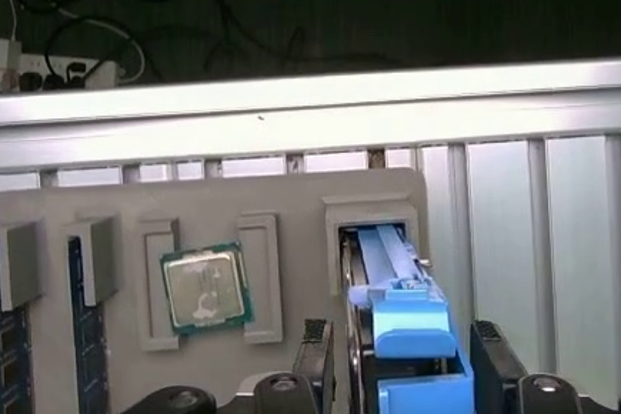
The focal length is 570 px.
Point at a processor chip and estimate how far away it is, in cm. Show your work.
Pixel: (203, 279)
Edges: (199, 248), (213, 327)
Span in pixels = √((213 − 199)² + (327 − 248)²) = 80 px
Real span ≈ 3.7 cm
Distance = focal length × real span / span in pixels = 570 × 3.7 / 80 = 26.4 cm
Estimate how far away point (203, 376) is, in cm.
26.6
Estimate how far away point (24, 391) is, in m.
0.257
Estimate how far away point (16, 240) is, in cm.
24.6
